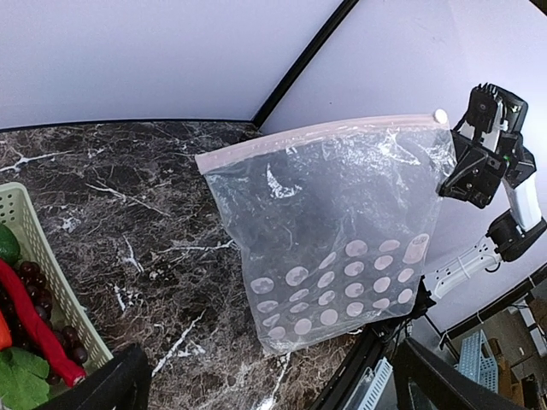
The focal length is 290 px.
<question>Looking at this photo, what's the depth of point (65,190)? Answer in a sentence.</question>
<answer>The estimated depth of point (65,190) from the camera is 16.3 inches.</answer>
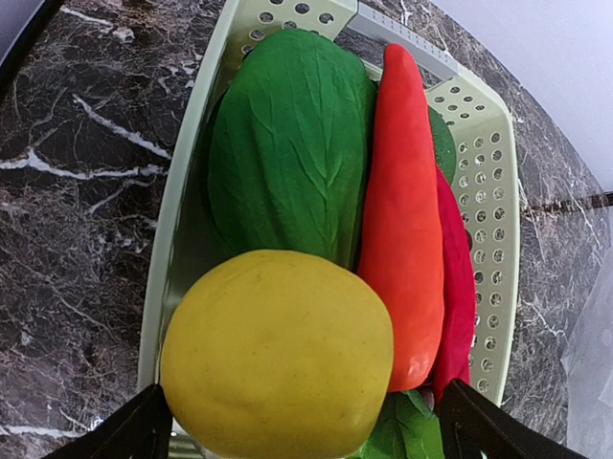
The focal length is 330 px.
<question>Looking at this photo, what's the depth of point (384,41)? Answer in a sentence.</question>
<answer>The estimated depth of point (384,41) from the camera is 6.5 inches.</answer>
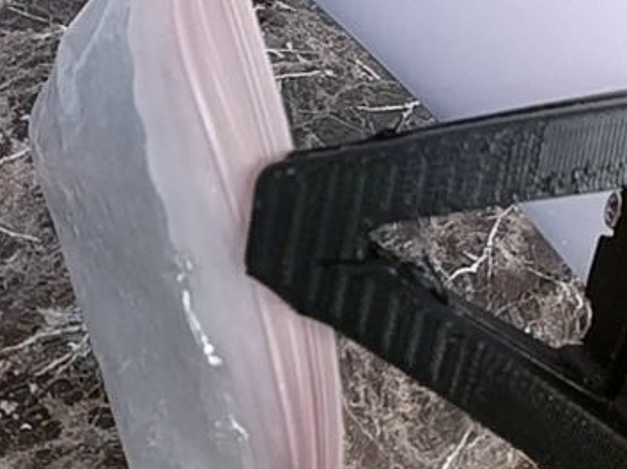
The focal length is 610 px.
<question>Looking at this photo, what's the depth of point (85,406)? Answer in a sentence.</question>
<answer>The estimated depth of point (85,406) from the camera is 13.3 inches.</answer>
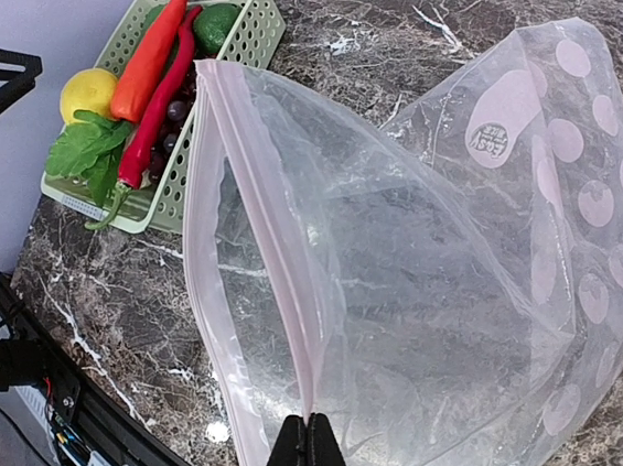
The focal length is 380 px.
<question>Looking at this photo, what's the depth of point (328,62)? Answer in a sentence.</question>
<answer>The estimated depth of point (328,62) from the camera is 14.6 inches.</answer>
